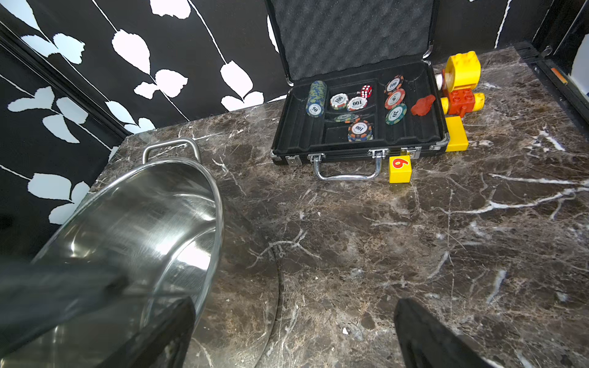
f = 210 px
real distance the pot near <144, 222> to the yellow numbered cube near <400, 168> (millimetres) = 383
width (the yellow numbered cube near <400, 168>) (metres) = 0.03
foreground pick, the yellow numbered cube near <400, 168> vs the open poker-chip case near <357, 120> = yellow numbered cube
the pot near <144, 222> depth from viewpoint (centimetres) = 31
